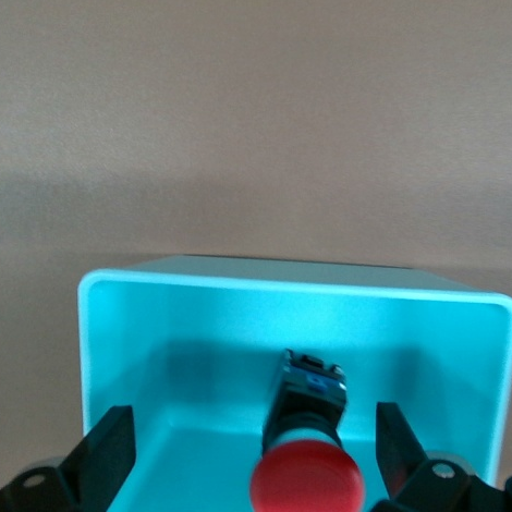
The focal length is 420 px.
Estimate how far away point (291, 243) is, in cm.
20.3
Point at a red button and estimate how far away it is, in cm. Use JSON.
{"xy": [305, 474], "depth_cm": 13.5}
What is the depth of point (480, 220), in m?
0.20
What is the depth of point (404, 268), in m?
0.20
